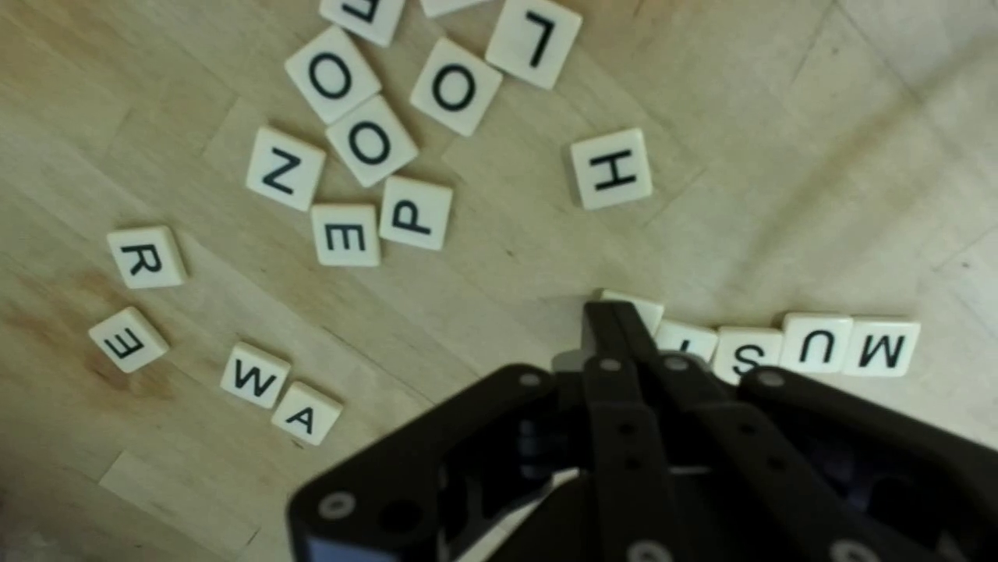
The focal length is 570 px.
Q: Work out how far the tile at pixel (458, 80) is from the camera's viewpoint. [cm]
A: 14.6 centimetres
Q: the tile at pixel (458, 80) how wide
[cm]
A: 1.9 centimetres
